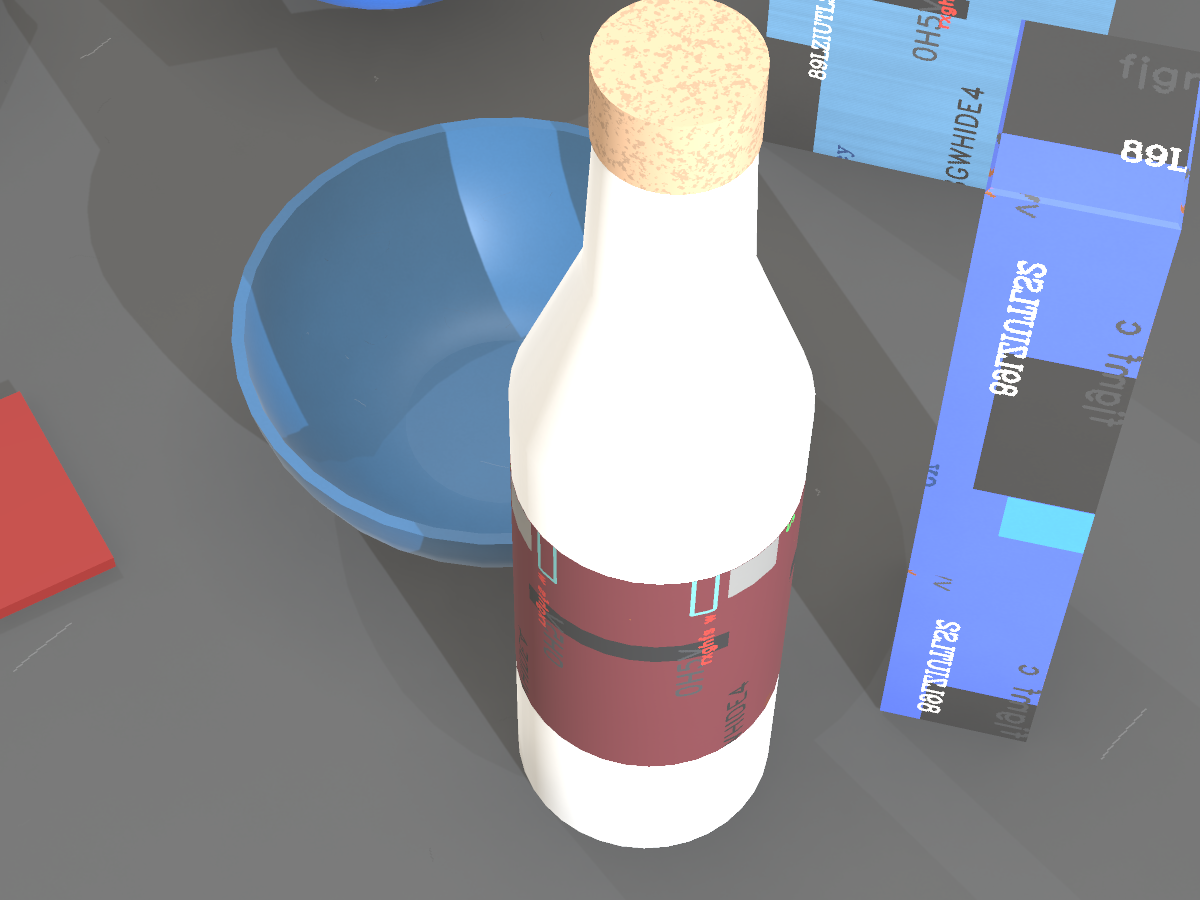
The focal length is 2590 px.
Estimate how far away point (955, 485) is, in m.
0.543
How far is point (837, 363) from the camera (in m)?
0.685
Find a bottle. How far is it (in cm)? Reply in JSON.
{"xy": [659, 450], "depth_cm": 48.1}
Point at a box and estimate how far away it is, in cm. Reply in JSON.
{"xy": [1042, 366], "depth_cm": 50.4}
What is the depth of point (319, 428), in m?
0.652
